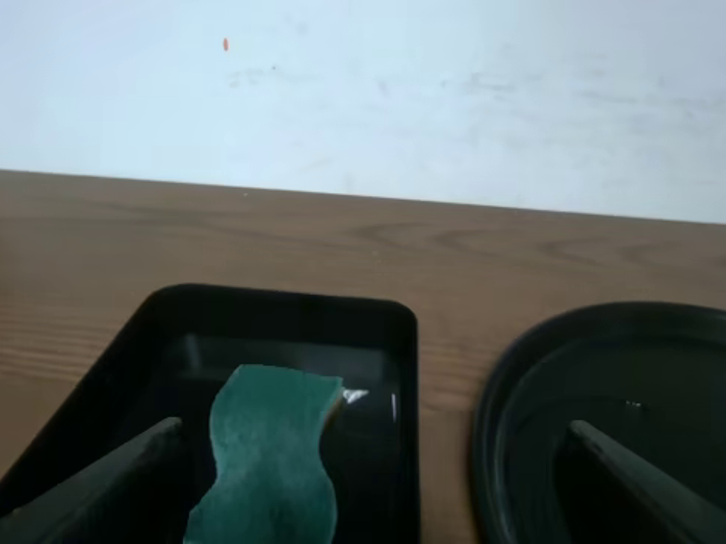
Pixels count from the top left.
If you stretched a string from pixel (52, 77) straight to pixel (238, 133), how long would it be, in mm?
212 mm
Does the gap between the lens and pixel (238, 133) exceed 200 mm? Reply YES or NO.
YES
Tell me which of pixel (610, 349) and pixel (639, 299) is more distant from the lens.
Pixel (639, 299)
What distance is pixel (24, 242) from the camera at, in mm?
484 mm
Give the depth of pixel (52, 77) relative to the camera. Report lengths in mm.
555 mm
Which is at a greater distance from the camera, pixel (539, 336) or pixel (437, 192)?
Pixel (437, 192)
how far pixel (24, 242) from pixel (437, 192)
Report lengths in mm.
444 mm
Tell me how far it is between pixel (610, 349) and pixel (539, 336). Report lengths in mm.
64 mm
